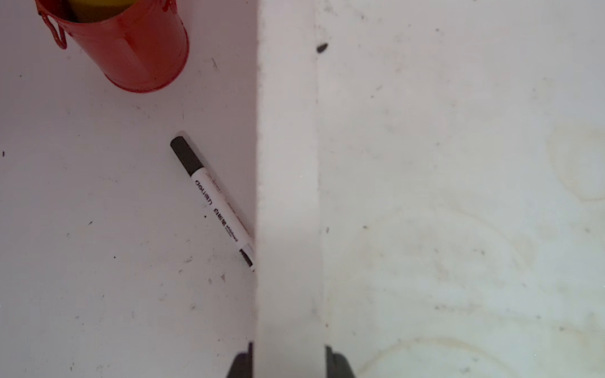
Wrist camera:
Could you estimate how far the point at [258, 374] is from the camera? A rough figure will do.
3in
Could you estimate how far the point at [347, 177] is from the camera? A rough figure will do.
5in
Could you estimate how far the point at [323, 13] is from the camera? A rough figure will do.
5in
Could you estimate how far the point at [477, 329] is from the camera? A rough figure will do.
5in
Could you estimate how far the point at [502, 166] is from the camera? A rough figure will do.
5in
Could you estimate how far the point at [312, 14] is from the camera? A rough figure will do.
4in
